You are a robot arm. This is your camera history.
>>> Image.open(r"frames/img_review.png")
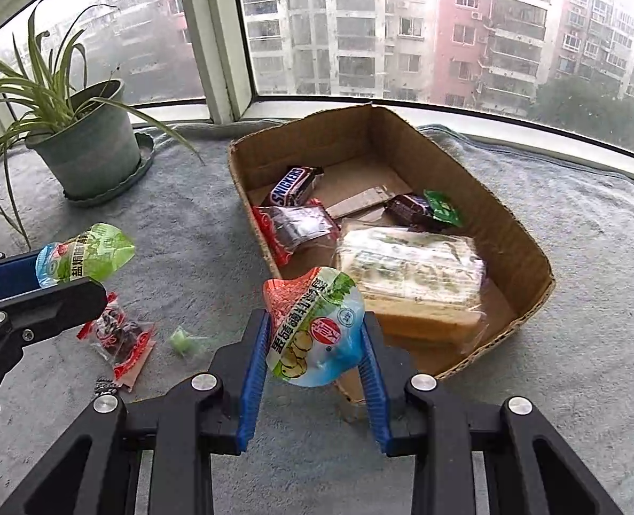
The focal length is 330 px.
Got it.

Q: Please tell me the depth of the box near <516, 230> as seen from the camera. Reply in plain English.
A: Measured from the camera, the box near <516, 230> is 8.3 inches away.
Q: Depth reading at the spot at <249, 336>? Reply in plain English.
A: By my estimate, the spot at <249, 336> is 4.0 inches from the camera.
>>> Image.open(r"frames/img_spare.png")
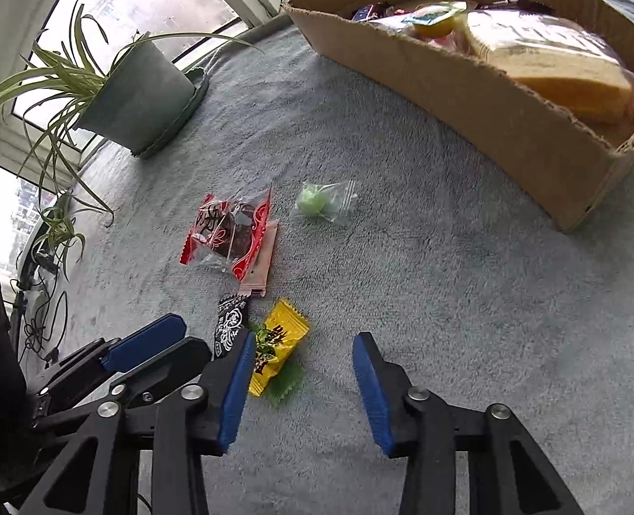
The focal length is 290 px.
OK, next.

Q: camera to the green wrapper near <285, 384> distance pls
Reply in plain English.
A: In camera coordinates, the green wrapper near <285, 384> has a depth of 5.3 inches.
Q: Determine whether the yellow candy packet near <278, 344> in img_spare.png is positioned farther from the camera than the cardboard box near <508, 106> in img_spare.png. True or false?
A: true
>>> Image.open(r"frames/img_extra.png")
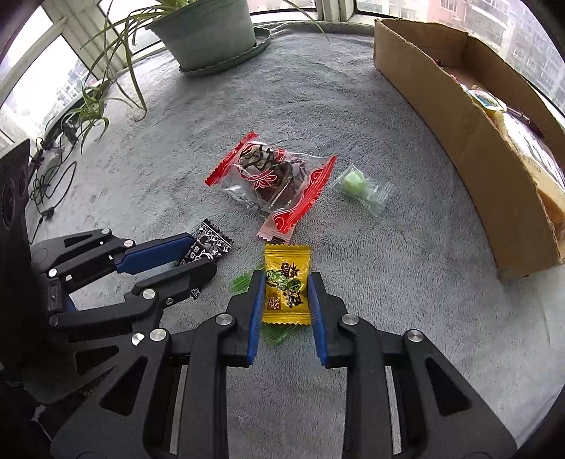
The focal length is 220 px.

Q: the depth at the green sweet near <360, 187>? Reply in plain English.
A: In camera coordinates, the green sweet near <360, 187> has a depth of 5.0 inches.
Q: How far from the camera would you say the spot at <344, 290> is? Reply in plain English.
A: Measured from the camera, the spot at <344, 290> is 4.7 inches away.
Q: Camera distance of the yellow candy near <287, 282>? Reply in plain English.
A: The camera sees the yellow candy near <287, 282> at a depth of 4.7 inches.
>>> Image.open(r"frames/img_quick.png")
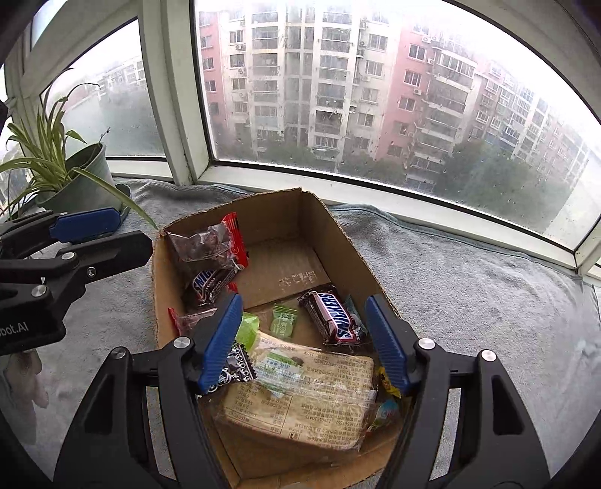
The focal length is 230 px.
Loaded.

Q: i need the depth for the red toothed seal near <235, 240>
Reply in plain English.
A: The red toothed seal near <235, 240> is at a depth of 8.2 inches.
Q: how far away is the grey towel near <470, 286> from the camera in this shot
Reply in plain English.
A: The depth of the grey towel near <470, 286> is 9.4 inches.
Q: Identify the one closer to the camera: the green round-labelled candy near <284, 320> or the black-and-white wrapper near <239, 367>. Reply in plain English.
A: Weighing the green round-labelled candy near <284, 320> against the black-and-white wrapper near <239, 367> for camera distance, the nearer is the black-and-white wrapper.
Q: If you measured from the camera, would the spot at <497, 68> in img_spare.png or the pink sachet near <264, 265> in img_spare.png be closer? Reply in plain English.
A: Comparing the spot at <497, 68> in img_spare.png and the pink sachet near <264, 265> in img_spare.png, the smaller distance from the camera belongs to the spot at <497, 68> in img_spare.png.
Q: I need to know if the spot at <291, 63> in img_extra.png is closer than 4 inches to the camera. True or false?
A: false
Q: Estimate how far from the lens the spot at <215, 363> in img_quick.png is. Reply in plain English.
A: The picture puts the spot at <215, 363> in img_quick.png at a depth of 2.9 inches.
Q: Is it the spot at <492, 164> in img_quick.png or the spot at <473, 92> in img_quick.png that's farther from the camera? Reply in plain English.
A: Of the pair the spot at <492, 164> in img_quick.png and the spot at <473, 92> in img_quick.png, the one farther out is the spot at <492, 164> in img_quick.png.
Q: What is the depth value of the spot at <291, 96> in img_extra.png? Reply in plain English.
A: By my estimate, the spot at <291, 96> in img_extra.png is 7.2 inches from the camera.
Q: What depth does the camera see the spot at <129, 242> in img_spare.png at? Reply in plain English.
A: The camera sees the spot at <129, 242> in img_spare.png at a depth of 10.5 inches.
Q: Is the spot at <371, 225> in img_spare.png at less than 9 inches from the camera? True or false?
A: true
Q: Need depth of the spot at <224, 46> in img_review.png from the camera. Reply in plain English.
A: The spot at <224, 46> in img_review.png has a depth from the camera of 13.1 inches.
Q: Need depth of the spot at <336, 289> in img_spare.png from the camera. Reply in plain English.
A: In camera coordinates, the spot at <336, 289> in img_spare.png has a depth of 5.6 inches.
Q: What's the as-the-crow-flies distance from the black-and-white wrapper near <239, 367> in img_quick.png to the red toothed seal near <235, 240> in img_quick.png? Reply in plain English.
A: The distance separating the black-and-white wrapper near <239, 367> in img_quick.png and the red toothed seal near <235, 240> in img_quick.png is roughly 4.4 inches.
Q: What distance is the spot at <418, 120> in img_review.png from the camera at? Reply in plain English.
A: The distance from the camera to the spot at <418, 120> in img_review.png is 14.8 inches.
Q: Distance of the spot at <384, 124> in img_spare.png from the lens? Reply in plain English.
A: The spot at <384, 124> in img_spare.png sits 6.3 inches from the camera.
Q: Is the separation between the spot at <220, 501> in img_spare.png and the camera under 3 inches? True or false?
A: false
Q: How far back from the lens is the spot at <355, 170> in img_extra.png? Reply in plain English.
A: The camera sees the spot at <355, 170> in img_extra.png at a depth of 5.2 inches.
